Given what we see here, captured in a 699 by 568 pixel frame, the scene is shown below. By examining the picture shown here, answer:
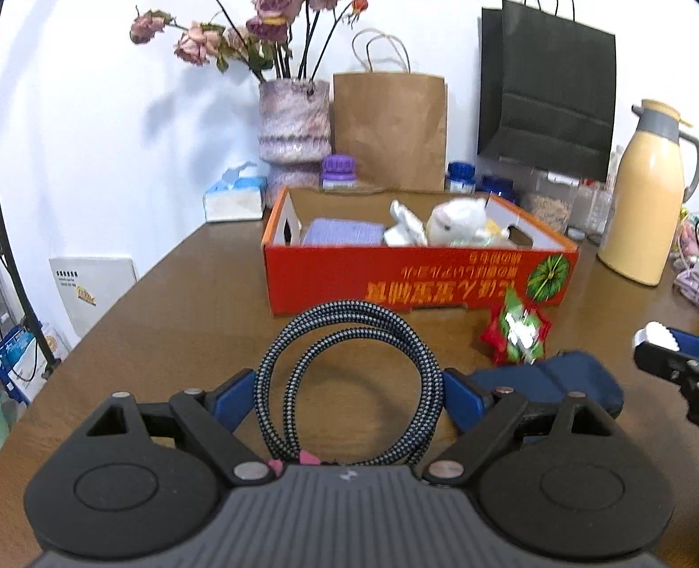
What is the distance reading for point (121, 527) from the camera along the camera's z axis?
33 millimetres

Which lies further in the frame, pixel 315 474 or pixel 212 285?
pixel 212 285

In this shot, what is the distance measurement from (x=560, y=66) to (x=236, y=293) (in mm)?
650

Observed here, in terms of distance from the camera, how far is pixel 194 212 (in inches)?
28.11

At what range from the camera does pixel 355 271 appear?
0.283 m

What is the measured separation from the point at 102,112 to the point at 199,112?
0.303 m

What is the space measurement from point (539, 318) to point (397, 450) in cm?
19.7

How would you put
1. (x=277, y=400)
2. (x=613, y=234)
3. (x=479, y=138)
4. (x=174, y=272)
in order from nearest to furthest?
(x=277, y=400) < (x=174, y=272) < (x=613, y=234) < (x=479, y=138)

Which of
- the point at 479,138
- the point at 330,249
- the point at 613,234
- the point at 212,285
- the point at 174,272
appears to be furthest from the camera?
the point at 479,138

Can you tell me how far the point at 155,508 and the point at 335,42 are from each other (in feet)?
2.306

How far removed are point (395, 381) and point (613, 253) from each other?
0.479 metres

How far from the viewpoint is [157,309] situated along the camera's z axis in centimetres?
30.7

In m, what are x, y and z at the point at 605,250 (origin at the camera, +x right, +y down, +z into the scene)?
(0.449, -0.062, 0.457)

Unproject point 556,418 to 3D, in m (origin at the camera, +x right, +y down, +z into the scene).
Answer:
(0.056, 0.036, 0.073)

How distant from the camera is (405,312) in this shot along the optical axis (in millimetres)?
313

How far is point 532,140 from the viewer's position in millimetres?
487

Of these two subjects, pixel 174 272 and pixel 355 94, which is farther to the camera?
pixel 355 94

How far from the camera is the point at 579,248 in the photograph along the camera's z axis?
0.519 m

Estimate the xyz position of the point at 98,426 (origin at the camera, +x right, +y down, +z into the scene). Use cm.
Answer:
(-6.9, 3.8, 6.5)

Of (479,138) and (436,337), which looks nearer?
(436,337)

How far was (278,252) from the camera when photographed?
0.876ft

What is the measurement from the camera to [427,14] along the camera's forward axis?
481 mm

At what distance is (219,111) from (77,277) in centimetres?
72.4
